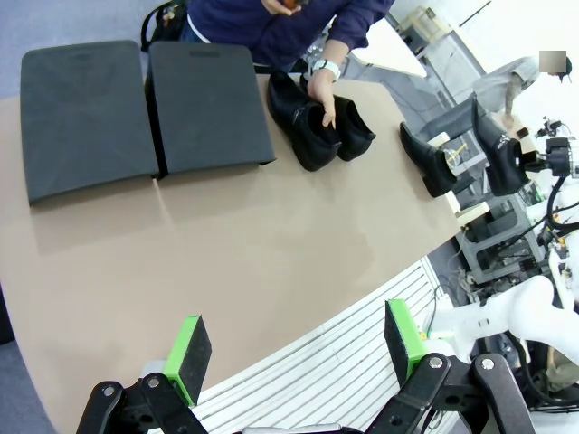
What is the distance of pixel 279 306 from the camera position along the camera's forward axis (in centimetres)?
57.7

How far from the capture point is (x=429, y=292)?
102.2 cm

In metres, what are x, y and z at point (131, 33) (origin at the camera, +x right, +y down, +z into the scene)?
(-1.062, -1.256, 1.749)

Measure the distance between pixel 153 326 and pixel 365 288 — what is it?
0.446 metres

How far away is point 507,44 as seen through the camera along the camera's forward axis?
9.722ft

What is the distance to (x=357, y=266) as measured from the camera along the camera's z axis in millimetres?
710

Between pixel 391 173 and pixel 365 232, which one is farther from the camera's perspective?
pixel 391 173

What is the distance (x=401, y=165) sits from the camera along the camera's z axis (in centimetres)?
95.2

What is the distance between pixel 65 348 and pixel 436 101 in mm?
4313

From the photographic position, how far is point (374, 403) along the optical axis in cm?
76.1

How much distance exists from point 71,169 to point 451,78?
4.472 meters

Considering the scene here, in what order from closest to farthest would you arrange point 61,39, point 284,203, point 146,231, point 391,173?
point 146,231 < point 284,203 < point 391,173 < point 61,39

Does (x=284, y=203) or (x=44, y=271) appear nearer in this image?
(x=44, y=271)

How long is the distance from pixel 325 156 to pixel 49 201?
545 mm

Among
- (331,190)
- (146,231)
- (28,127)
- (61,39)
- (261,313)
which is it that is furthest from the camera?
(61,39)

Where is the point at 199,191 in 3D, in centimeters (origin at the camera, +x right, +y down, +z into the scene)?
(-16.6, -5.6, 57.6)

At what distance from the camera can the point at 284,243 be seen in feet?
2.074

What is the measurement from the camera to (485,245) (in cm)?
250.2

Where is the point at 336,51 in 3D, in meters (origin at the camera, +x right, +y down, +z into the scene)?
(0.111, -0.423, 0.735)

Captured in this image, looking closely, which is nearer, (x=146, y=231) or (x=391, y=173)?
(x=146, y=231)

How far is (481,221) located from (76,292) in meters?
3.075

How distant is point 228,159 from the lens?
1.816ft

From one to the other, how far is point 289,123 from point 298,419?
664mm
